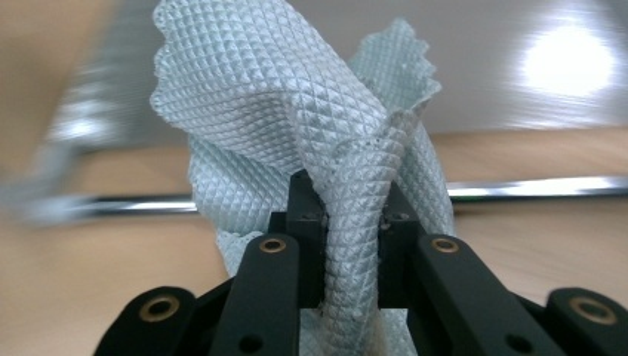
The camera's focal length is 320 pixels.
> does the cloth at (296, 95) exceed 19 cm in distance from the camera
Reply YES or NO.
NO
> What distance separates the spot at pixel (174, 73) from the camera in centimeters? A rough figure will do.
roughly 9 cm
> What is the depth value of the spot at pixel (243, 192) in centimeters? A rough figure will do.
roughly 10 cm
